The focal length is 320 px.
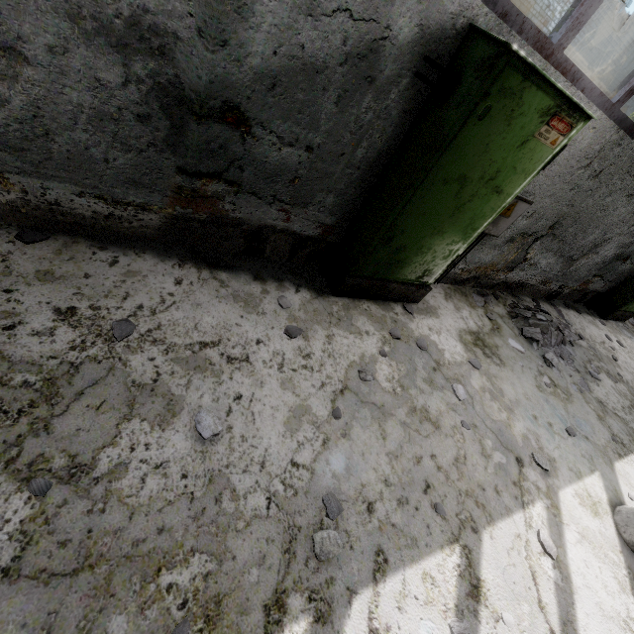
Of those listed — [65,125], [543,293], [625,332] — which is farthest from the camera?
[625,332]

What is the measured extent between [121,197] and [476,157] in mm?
3006

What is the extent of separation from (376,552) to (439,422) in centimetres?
141

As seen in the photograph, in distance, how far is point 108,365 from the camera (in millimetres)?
2160

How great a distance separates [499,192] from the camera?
315 centimetres

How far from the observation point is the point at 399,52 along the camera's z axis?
2342mm

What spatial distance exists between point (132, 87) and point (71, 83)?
335 mm

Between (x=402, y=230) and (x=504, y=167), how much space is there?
3.39 ft

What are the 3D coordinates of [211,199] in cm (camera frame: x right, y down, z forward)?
(-94, -105, 284)

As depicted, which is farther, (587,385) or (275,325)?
(587,385)

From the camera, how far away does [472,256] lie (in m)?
4.75

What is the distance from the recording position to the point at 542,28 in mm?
24781

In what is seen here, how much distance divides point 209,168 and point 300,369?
186 centimetres

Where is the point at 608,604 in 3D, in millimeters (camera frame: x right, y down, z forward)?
(2466, 2433, 2680)

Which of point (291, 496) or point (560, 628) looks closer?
point (291, 496)

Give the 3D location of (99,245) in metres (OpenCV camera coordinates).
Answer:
(-1.88, -0.62, 2.74)

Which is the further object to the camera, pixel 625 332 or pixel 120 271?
pixel 625 332

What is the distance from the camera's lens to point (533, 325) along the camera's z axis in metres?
5.29

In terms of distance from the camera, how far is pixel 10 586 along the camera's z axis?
140 centimetres

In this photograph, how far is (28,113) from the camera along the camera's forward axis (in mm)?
2016

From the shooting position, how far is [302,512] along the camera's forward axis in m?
2.10

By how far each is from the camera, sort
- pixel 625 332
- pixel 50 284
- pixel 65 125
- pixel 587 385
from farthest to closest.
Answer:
pixel 625 332 > pixel 587 385 > pixel 50 284 > pixel 65 125

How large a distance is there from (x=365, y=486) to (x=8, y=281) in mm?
2960
